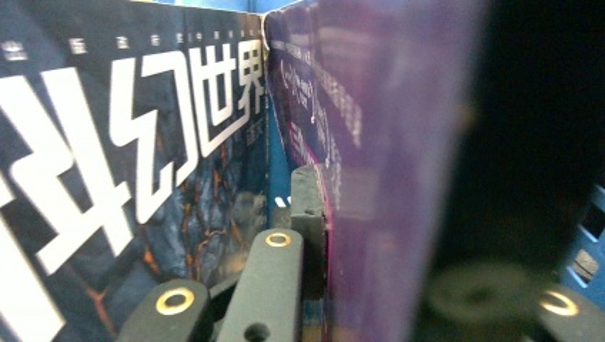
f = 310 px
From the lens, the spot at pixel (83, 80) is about 6.2 centimetres away.
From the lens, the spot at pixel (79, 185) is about 6.2 centimetres away.
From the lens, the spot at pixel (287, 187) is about 22.8 centimetres away.
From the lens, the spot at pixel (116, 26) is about 7.1 centimetres away.
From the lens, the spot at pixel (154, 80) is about 8.6 centimetres away.
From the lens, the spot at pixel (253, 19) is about 16.0 centimetres away.
